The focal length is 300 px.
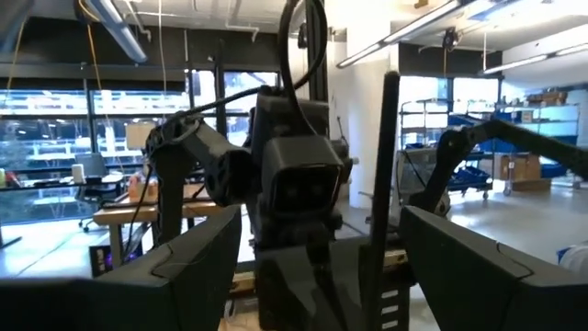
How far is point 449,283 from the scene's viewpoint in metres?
0.078

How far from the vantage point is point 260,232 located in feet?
0.675

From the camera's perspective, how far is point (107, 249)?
86.57 inches

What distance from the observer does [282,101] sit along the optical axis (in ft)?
0.810

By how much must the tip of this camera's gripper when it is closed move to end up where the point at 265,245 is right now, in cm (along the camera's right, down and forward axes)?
(-3.0, 3.2, 8.7)

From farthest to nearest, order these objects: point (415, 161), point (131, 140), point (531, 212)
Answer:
point (531, 212)
point (131, 140)
point (415, 161)

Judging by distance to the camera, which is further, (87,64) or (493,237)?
(87,64)

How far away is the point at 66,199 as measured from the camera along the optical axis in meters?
3.902

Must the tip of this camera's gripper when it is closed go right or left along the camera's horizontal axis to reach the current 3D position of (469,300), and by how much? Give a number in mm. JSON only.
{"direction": "right", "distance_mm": 32}

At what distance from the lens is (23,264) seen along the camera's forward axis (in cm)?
295.2

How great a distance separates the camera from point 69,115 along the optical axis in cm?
412.6

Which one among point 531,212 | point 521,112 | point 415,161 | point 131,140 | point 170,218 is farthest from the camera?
point 521,112

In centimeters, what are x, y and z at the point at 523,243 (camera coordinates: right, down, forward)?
(228.6, 75.2, 296.1)

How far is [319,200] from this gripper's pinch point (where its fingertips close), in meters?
0.096

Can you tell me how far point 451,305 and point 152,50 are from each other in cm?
509.5

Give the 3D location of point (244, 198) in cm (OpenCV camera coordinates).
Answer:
(-5.2, 3.0, 30.4)

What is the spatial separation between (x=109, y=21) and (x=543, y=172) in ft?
21.461

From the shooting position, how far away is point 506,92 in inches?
204.11

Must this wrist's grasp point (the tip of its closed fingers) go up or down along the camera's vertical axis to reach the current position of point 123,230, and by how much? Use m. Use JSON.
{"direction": "down", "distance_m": 0.371}

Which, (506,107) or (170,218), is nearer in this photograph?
(170,218)

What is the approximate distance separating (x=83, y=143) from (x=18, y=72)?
48.75 inches

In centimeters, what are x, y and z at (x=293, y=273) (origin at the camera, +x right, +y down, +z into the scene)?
(-0.1, 6.1, 17.2)

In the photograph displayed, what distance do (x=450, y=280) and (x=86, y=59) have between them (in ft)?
17.324

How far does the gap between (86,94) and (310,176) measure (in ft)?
16.627

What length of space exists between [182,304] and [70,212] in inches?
193.47

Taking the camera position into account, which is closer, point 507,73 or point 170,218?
point 170,218

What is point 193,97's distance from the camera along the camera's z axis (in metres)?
4.500
